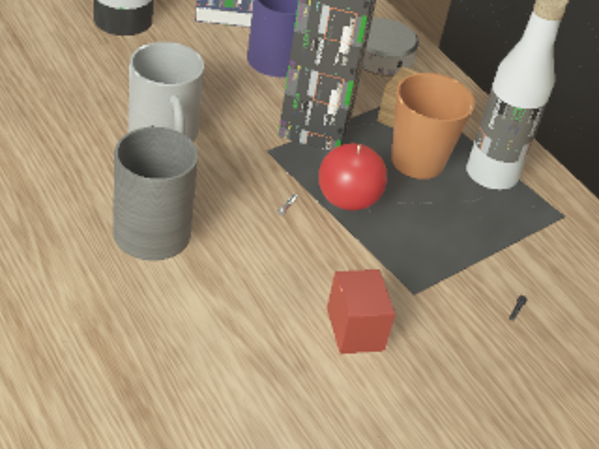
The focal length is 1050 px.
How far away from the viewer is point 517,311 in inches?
41.47

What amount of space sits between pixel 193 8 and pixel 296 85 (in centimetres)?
29.6

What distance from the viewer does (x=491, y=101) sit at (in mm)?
1138

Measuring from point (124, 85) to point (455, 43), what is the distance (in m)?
0.84

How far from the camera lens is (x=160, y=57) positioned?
3.835ft

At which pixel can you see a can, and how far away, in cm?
[390, 47], 131.0 cm

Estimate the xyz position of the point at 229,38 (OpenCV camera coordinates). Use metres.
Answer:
(-0.090, -0.239, 1.342)

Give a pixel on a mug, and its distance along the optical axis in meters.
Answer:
(165,98), 1.115 meters

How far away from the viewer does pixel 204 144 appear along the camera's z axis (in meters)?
1.18

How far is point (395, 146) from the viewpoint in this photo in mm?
1180

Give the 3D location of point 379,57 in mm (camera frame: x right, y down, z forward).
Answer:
(98, -207, 1303)

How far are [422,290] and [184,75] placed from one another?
36.5cm

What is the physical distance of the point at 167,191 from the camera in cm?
98.4

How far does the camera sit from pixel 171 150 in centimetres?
104.2

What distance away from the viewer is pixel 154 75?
3.886ft
